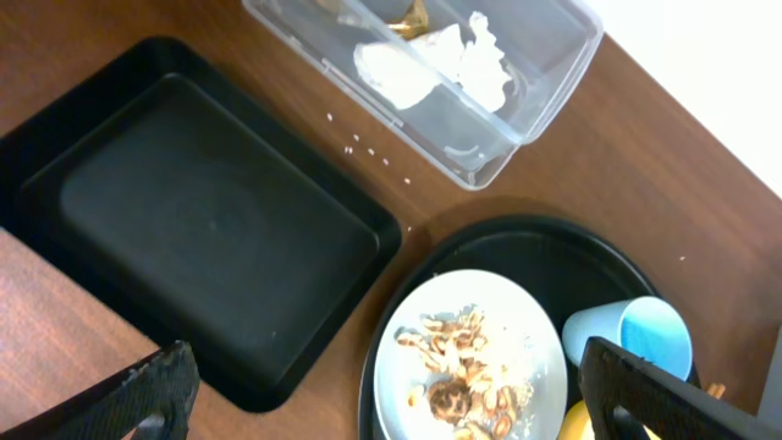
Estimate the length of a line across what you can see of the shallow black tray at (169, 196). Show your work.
Real span ~ 27.5 cm
Edge pixels: (51, 104), (341, 323)
Span in pixels = sqrt((341 - 51)**2 + (323 - 104)**2) = 363 px
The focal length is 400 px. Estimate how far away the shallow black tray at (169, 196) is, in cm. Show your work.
Depth = focal length * real span / span in pixels = 400 * 27.5 / 363 = 30.3 cm
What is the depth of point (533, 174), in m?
0.45
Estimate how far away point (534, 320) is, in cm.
38.0
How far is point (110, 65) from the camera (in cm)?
30.8
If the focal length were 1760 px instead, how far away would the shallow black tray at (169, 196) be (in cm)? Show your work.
Depth = focal length * real span / span in pixels = 1760 * 27.5 / 363 = 133.3 cm
